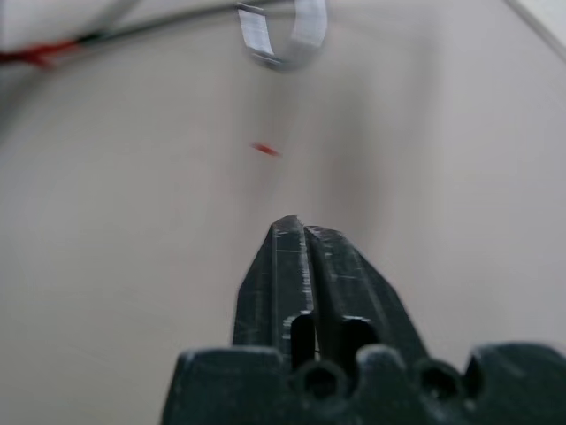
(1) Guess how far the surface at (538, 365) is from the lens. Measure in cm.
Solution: Maybe 5 centimetres.
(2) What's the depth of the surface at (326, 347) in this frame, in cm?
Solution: Roughly 7 centimetres.
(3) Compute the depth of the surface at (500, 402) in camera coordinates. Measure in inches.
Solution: Around 2 inches.
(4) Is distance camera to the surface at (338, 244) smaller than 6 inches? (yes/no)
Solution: yes
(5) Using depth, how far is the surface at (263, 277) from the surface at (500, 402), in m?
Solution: About 0.04 metres.
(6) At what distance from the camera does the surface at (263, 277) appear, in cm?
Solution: The camera is 7 centimetres from the surface at (263, 277).
